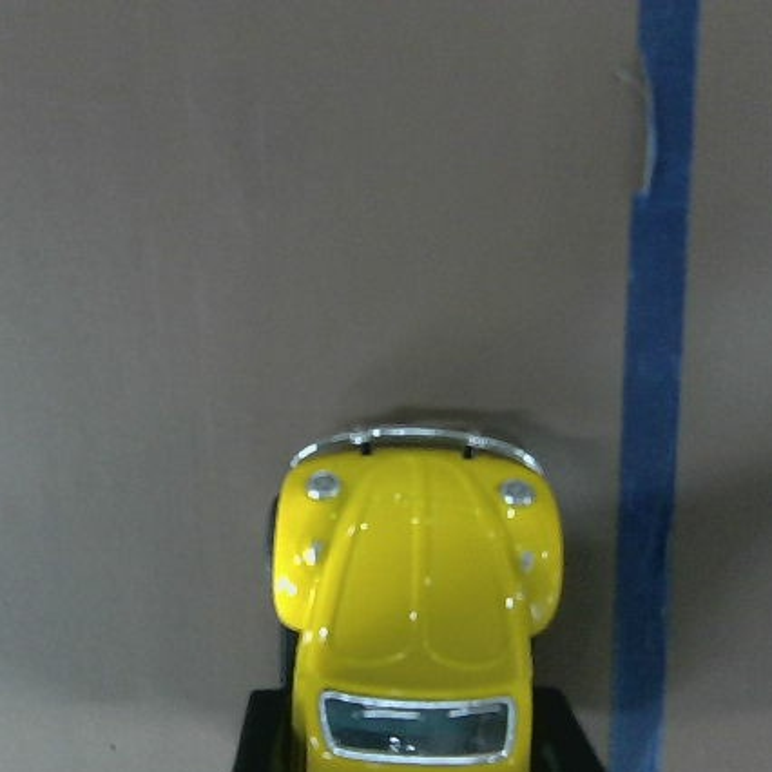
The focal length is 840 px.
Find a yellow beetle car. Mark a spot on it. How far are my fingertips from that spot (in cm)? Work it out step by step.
Where the fingertips would meet: pixel (403, 739), depth: about 16.0 cm
Yellow beetle car: pixel (419, 539), depth: about 13.2 cm
Forward = object depth - fingertip depth = 13.2 - 16.0 = -2.8 cm
Right of the fingertips: about 0.0 cm
Down from the fingertips: about -4.2 cm
Total distance = sqrt(forward^2 + right^2 + down^2) = sqrt((-2.8)^2 + 0.0^2 + (-4.2)^2) = 5.0 cm
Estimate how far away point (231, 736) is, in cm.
16.5
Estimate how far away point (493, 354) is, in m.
0.150
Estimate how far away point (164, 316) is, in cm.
15.0
